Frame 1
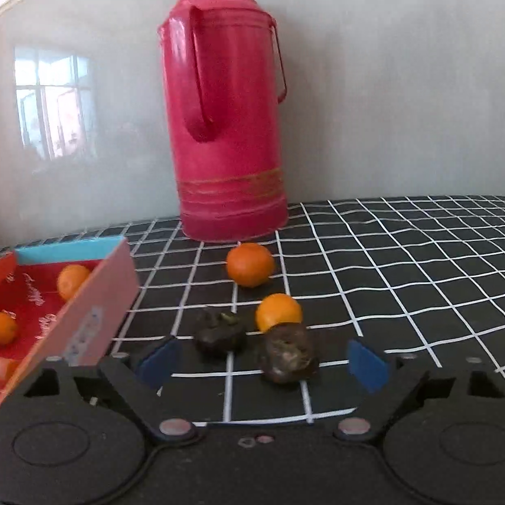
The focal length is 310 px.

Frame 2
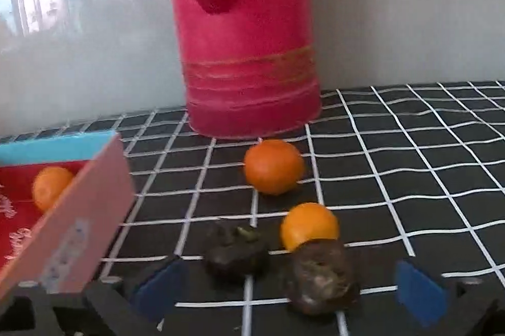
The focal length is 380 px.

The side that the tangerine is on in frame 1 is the left.
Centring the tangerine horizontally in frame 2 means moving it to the right.
